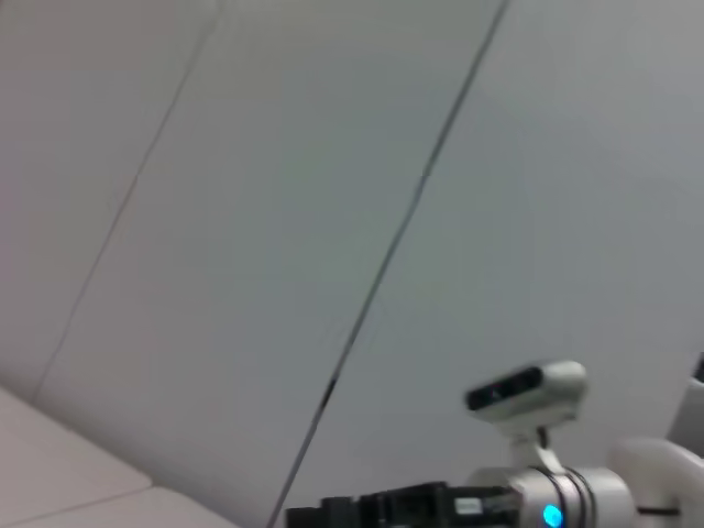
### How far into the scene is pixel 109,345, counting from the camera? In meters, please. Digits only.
0.933

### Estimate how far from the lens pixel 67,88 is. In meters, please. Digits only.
1.012

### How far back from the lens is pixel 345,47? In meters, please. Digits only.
0.915

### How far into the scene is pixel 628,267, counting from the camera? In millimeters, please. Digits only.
790

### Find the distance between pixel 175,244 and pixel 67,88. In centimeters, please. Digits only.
30.7

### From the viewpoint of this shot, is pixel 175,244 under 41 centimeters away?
No

